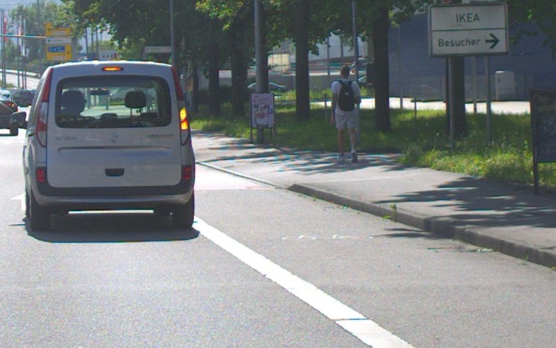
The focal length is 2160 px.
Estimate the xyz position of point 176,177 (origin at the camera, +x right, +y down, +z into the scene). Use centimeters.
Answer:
(-104, 3, 2219)

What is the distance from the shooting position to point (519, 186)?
91.0ft

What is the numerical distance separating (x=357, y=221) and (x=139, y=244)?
401 cm

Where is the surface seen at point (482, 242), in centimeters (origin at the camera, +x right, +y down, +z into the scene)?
(194, 64, 2065)

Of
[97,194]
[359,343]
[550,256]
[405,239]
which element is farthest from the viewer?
[97,194]

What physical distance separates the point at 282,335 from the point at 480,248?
7.16 metres

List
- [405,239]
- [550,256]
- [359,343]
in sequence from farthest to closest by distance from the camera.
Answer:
1. [405,239]
2. [550,256]
3. [359,343]

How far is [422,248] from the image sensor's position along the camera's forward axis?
19.8 meters

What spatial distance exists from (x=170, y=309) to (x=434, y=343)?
2.71 meters

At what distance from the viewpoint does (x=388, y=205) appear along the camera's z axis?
2579 cm

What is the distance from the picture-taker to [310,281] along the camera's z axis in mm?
16450

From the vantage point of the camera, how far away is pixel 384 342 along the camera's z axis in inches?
493

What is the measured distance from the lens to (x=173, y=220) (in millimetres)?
24341

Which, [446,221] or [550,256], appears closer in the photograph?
[550,256]

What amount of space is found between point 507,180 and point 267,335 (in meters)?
16.6

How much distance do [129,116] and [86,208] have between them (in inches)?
42.6

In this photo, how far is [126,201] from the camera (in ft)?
72.5

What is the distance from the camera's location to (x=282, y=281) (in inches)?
652

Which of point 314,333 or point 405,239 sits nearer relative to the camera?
point 314,333

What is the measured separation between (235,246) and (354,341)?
24.4 ft

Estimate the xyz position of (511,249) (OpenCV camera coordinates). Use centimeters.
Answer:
(210, 67, 1956)

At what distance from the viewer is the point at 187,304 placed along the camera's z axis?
14.7m
